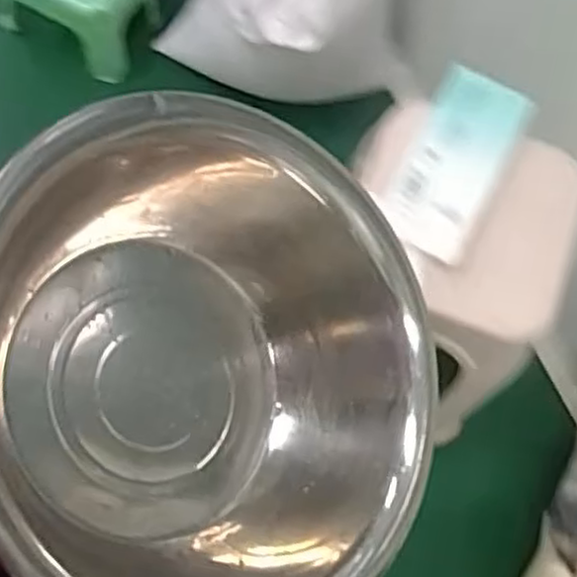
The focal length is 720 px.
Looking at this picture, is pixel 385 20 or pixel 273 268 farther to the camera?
pixel 385 20

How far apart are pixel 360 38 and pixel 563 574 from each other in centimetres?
102.6

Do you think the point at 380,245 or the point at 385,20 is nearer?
the point at 380,245

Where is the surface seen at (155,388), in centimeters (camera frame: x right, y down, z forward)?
(-12.2, 9.3, 65.2)

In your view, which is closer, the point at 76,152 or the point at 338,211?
the point at 76,152

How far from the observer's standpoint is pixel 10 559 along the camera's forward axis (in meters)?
0.417

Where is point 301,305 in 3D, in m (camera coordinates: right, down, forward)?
(0.011, 0.017, 0.658)

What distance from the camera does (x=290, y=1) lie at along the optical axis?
1.284 m

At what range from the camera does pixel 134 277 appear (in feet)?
2.163

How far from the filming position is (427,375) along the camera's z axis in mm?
646

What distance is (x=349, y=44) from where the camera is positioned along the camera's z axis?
1482 millimetres

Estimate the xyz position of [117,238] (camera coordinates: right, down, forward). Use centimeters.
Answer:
(-14.8, -4.2, 62.3)

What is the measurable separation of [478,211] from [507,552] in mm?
701

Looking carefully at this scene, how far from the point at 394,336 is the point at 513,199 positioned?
42.1 cm

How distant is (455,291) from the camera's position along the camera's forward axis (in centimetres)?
92.6

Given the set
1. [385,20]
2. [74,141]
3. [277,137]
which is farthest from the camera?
[385,20]

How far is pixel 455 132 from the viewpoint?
989 millimetres

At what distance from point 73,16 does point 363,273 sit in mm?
971

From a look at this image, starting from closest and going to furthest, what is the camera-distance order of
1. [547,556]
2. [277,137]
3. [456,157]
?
[277,137] < [456,157] < [547,556]

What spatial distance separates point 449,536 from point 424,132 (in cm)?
79.5

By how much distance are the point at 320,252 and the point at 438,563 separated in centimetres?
93.9

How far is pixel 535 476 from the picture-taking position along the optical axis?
4.467 ft

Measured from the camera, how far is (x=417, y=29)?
1.430 m
